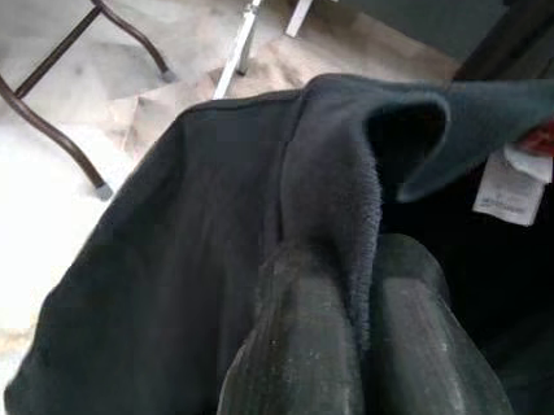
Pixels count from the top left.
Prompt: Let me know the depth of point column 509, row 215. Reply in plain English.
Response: Looks like 16.7 cm.

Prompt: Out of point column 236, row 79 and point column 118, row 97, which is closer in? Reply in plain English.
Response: Pretty sure it's point column 118, row 97.

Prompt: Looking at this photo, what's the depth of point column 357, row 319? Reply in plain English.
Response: The depth is 6.4 cm.

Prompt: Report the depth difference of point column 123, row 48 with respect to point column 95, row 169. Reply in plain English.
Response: Point column 123, row 48 is 35.4 cm farther back.

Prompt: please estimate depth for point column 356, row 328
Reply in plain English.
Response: Roughly 6.4 cm.

